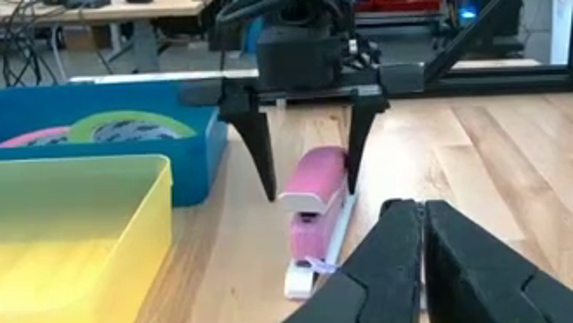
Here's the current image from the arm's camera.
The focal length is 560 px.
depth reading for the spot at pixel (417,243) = 8.5 centimetres.
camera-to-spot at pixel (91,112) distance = 65.5 centimetres.
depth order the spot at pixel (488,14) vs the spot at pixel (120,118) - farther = The spot at pixel (488,14).
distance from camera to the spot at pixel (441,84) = 73.6 centimetres.
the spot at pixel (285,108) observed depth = 73.6 centimetres.
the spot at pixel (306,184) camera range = 35.6 centimetres.
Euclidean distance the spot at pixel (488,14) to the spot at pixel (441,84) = 11.0 centimetres.
